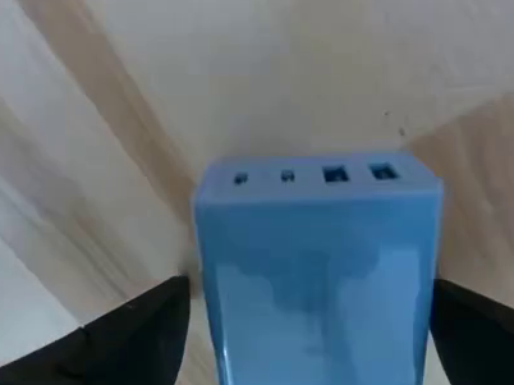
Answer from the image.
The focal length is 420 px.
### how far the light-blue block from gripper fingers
3.2 centimeters

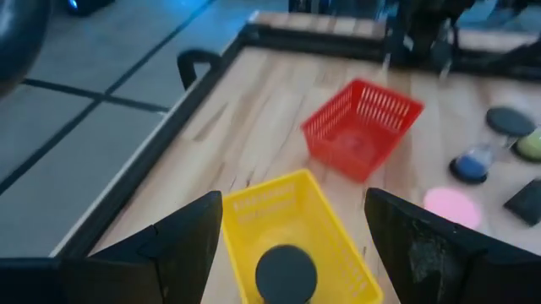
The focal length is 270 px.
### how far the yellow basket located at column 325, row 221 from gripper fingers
19.8 centimeters

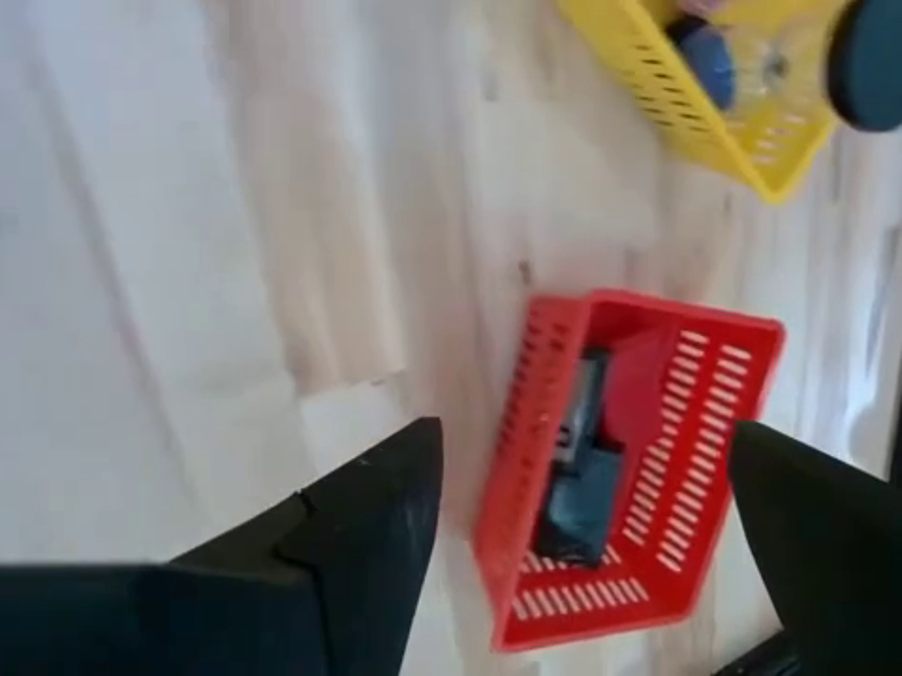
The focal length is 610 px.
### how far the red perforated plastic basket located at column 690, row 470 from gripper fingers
21.1 centimeters

